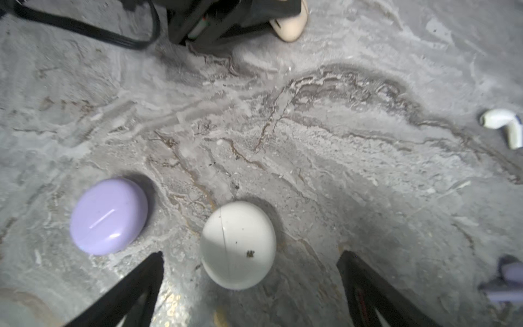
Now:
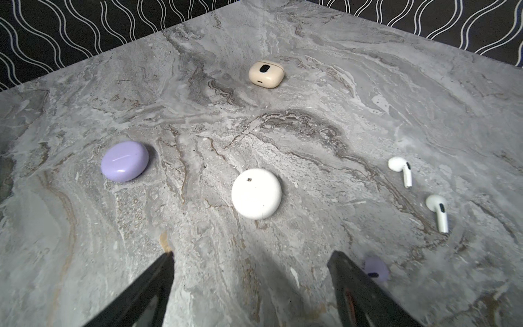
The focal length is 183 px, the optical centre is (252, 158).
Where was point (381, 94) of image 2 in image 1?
[435, 17]
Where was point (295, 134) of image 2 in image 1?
[346, 103]
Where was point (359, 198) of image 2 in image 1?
[460, 179]
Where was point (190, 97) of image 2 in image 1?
[170, 78]
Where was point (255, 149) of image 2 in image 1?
[298, 141]
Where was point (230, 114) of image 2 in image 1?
[242, 93]
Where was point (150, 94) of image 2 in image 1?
[103, 84]
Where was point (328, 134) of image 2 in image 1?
[389, 93]
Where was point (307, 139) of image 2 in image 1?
[364, 107]
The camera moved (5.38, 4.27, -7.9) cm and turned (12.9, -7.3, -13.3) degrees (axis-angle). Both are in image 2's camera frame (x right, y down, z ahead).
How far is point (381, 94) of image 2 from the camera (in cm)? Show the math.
Match in image 1: (435, 17)
Lens distortion: small, but non-square pixels can throw off triangulation
Estimated depth ≈ 27.0 cm
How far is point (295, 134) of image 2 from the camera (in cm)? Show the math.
Match in image 1: (346, 103)
Lens distortion: small
Without the rotation = (346, 103) rotated by (-12.9, 7.3, 13.3) degrees = (380, 170)
Shift in x = 380 - 295 = 85 px
Pixels from centre = 380 - 252 = 128 px
Depth = (focal length * move right - pixels from centre * move ahead) / shift = (183 * 5.38 - 128 * (-7.9)) / 85 = (984.54 - (-1011.2)) / 85 = 1995.74 / 85 = 23.5 cm
